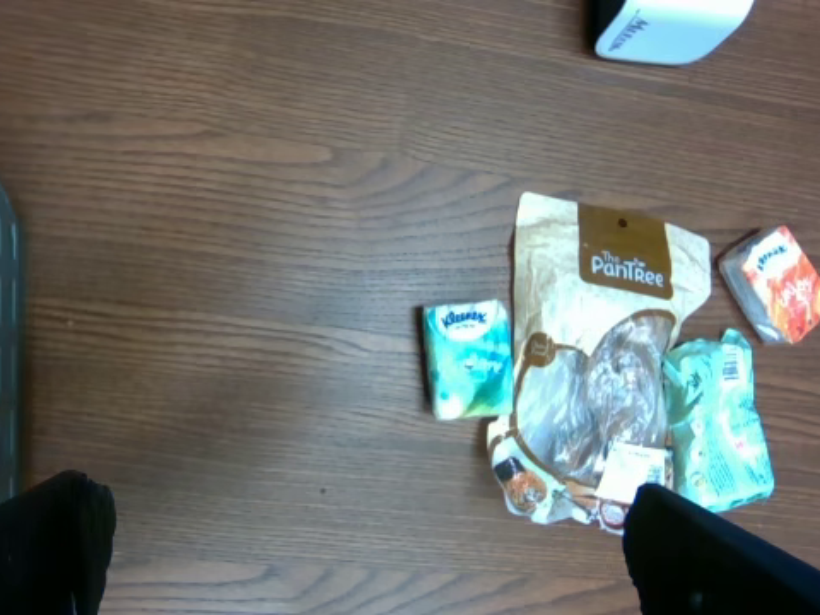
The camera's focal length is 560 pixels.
Measure how far the teal packet at x=720, y=443 is from the gripper's fingertips. Answer in cm. Roughly 39.5 centimeters.
